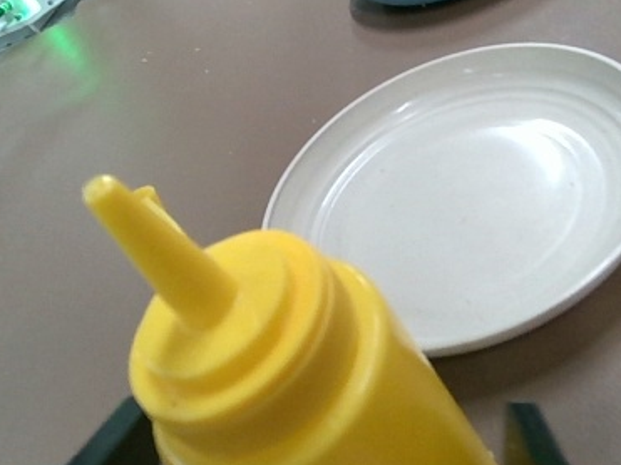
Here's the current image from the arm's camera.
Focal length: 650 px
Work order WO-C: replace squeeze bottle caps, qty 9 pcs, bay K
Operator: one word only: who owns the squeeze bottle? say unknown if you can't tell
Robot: Unknown
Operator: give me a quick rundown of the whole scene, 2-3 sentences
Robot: A yellow squeeze bottle with a pointed nozzle is tilted in the foreground, next to an empty white plate on a brownish table. Dark blurry gripper tips show at the bottom edge. There's a green glow near the top left corner and part of a dark object at the top edge.
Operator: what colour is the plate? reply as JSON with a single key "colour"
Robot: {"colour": "white"}
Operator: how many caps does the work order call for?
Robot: 9 pcs
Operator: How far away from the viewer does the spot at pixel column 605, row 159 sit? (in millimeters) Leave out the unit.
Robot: 282
